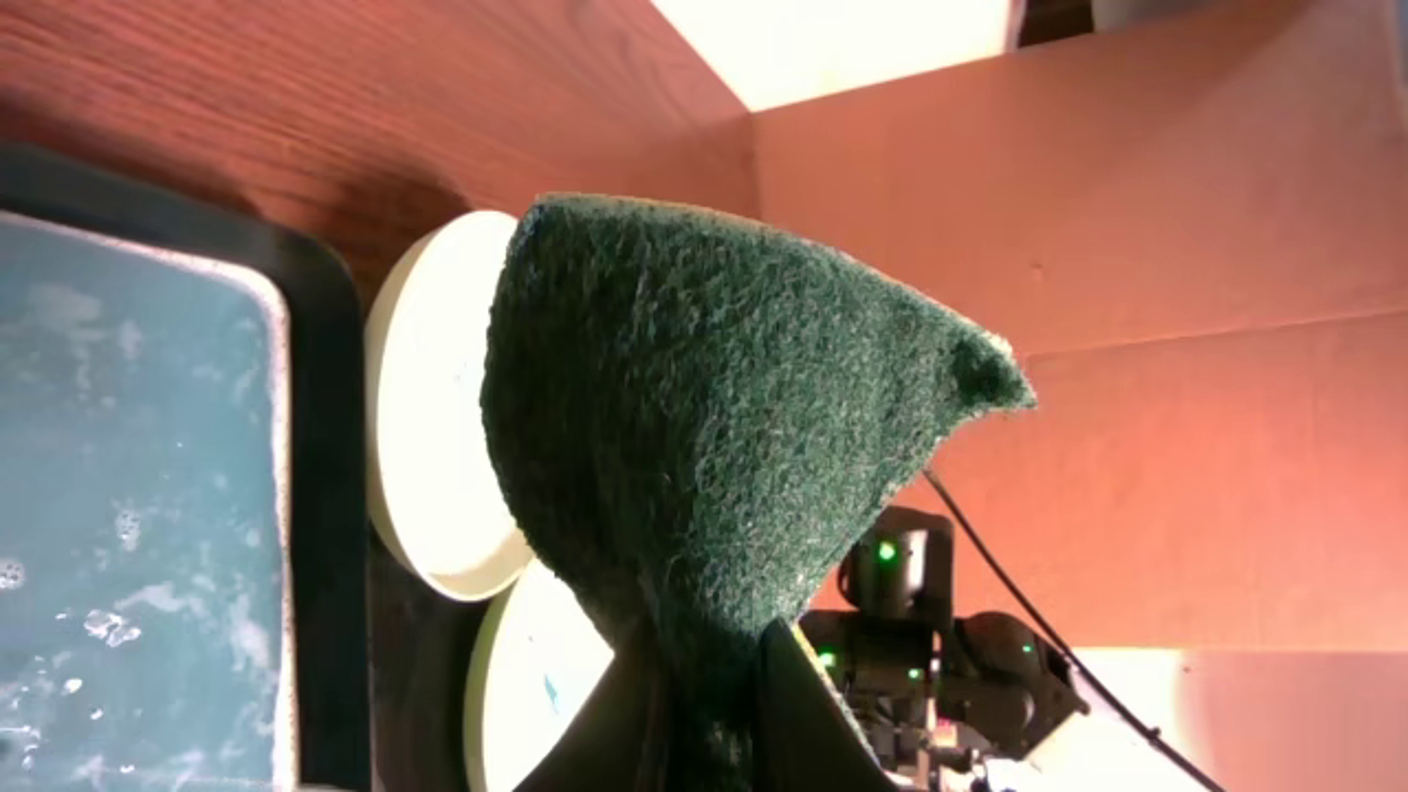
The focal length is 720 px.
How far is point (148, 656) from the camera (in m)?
0.224
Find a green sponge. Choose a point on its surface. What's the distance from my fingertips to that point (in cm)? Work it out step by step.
Where the fingertips would meet: pixel (702, 649), depth ≈ 9.5 cm
Green sponge: pixel (731, 383), depth ≈ 8.2 cm
Ahead = object depth - fingertip depth = 8.2 - 9.5 = -1.3 cm
Right of the fingertips ≈ 0.3 cm
Down from the fingertips ≈ -3.5 cm
Distance = √(ahead² + right² + down²) = √((-1.3)² + 0.3² + (-3.5)²) = 3.7 cm
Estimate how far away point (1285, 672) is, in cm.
111.7
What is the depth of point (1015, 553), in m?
0.907
